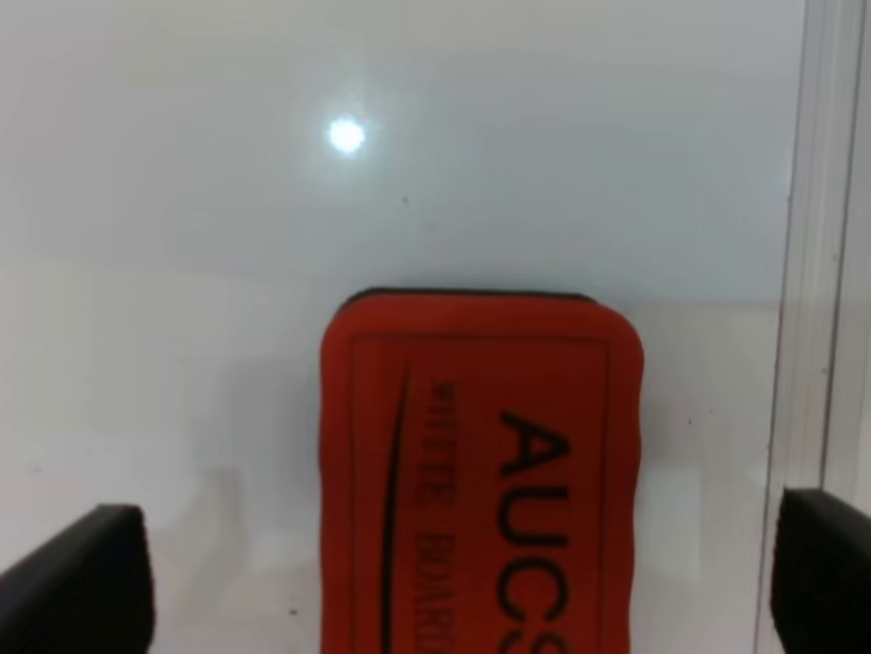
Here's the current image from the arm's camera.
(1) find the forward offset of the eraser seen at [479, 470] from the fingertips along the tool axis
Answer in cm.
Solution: 3.5
